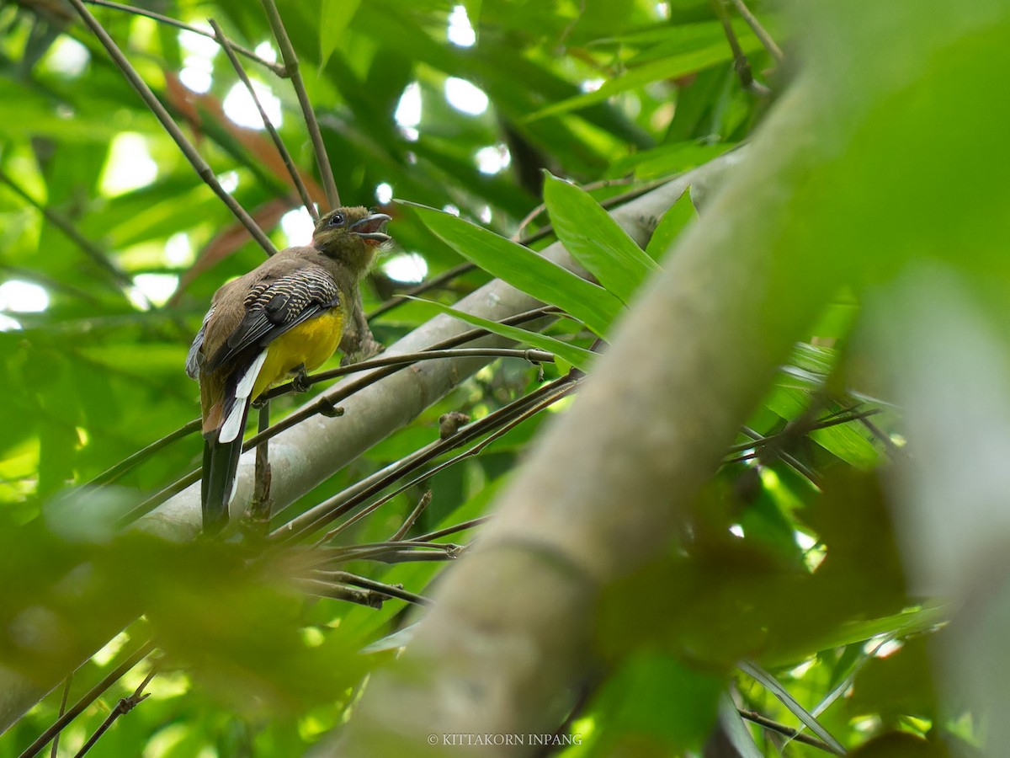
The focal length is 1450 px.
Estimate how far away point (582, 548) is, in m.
0.471
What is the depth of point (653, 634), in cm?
53.4
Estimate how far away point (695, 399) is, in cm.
48.2
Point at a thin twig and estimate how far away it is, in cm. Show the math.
Location: (415, 358)
Opposite edges: (263, 394), (552, 354)
Size in the image = √((552 - 263)² + (394 - 354)²) = 292 px
True size ≈ 16.3 cm
Distance from the camera = focal length · true size / size in the image = 1450 · 16.3 / 292 = 80.9 cm
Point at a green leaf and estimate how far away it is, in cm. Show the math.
Location: (642, 77)
Opposite edges: (525, 118), (741, 41)
Size in the image = √((741 - 525)² + (118 - 41)²) = 229 px
True size ≈ 17.7 cm
Distance from the camera = focal length · true size / size in the image = 1450 · 17.7 / 229 = 112.1 cm
